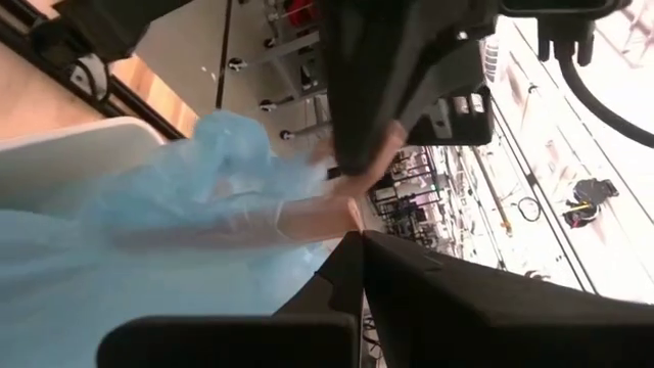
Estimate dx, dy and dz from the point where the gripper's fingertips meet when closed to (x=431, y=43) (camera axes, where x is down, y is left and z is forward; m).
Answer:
(-0.081, -0.035, 0.035)

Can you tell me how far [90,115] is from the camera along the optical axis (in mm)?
529

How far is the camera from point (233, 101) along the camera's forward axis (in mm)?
2724

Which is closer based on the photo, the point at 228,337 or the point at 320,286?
the point at 228,337

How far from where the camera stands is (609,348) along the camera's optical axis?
0.03 meters

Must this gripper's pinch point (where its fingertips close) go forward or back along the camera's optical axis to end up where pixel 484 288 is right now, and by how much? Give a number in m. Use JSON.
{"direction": "back", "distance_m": 0.056}

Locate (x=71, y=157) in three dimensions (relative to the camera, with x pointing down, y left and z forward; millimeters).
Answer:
(-18, 167, 212)

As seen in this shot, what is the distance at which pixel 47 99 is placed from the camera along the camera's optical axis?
1.537ft

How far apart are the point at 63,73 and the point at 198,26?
231.0 centimetres

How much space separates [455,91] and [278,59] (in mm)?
3181

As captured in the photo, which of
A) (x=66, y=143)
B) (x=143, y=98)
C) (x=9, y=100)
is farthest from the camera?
(x=143, y=98)

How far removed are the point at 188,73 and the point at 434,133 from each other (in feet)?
7.65

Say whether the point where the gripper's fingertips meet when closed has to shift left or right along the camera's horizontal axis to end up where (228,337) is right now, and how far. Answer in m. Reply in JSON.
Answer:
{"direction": "left", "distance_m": 0.022}

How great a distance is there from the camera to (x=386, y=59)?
0.389ft

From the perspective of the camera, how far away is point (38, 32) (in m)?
0.45

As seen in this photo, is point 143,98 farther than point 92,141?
Yes

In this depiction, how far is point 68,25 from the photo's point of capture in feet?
1.42

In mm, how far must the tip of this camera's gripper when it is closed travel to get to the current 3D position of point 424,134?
132

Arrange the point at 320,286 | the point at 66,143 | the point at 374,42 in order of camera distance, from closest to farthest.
the point at 320,286
the point at 374,42
the point at 66,143

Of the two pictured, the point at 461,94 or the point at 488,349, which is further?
the point at 461,94

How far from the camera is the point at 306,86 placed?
11.737 feet

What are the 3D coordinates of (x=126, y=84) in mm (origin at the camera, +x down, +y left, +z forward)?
(-190, 379, 614)

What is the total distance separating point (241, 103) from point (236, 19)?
949 mm

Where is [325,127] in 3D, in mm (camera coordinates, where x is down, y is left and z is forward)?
(-642, 36, 3634)

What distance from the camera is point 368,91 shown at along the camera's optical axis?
119mm

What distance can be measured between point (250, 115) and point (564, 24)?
3.03m
